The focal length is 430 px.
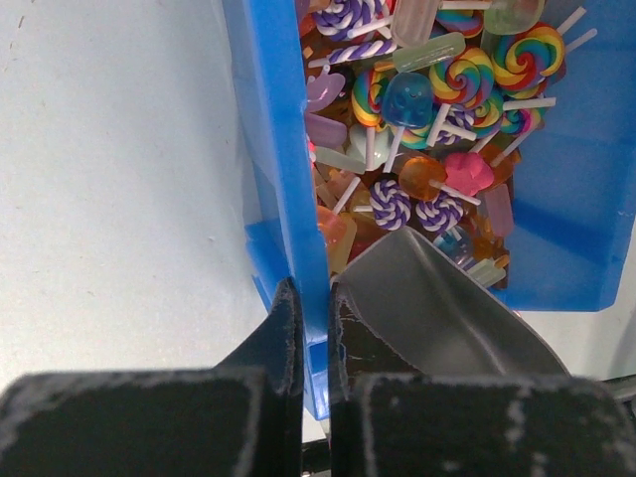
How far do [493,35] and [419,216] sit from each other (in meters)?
0.09

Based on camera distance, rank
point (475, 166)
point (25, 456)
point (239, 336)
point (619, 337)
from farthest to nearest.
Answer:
point (619, 337), point (239, 336), point (475, 166), point (25, 456)

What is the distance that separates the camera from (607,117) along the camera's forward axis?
6.91 inches

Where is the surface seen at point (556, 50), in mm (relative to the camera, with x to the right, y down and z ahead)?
(101, -79, 176)

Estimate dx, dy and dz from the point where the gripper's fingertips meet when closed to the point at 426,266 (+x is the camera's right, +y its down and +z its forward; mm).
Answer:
(48, -5, 40)

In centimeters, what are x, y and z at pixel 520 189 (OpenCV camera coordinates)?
(10.7, -2.6, 22.2)

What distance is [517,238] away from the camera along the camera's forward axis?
22.9cm

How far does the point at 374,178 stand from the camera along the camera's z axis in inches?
8.45

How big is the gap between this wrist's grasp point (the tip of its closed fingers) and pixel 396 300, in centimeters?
4.8

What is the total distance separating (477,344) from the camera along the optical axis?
0.18 meters

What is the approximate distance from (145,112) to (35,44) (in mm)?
49

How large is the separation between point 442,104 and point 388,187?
47mm

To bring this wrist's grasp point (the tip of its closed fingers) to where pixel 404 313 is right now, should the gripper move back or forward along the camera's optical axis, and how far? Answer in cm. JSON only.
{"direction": "forward", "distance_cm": 3.1}

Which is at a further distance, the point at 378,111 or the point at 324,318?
the point at 378,111

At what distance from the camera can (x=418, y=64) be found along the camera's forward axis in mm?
178

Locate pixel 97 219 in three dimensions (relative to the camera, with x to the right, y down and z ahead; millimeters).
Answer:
(-110, -10, 215)

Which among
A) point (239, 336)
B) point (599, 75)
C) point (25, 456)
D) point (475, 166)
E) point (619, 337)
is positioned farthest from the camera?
point (619, 337)

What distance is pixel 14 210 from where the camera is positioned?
0.659 feet

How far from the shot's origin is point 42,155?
196mm

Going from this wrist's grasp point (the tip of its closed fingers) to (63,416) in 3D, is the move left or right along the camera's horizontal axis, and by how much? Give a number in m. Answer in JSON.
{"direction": "left", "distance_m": 0.020}

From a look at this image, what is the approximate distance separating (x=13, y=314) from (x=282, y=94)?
19.7 cm

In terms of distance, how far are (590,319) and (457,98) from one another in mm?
321

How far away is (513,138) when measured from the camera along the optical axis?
20.3 centimetres

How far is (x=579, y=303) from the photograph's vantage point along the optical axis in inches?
8.05

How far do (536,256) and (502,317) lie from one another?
6.5cm

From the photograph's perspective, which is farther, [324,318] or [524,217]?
[524,217]

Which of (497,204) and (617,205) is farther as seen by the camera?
(497,204)
